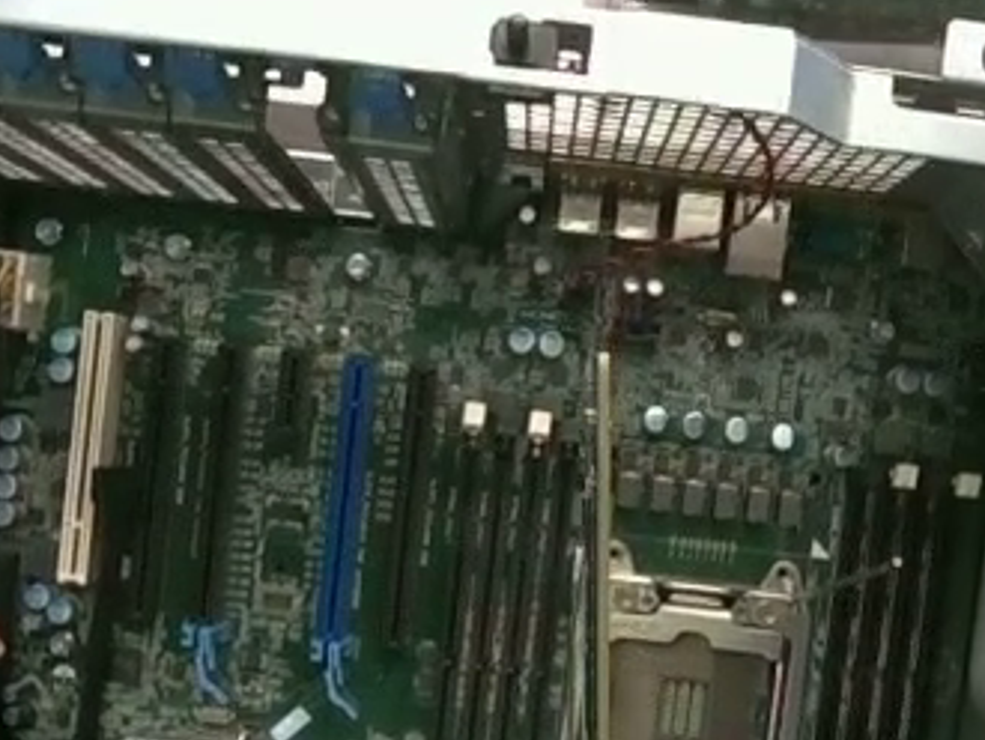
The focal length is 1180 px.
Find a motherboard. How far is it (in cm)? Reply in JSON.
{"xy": [302, 478], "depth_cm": 38.0}
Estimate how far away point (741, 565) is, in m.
0.382
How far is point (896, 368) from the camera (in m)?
0.381
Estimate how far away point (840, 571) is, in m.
0.382
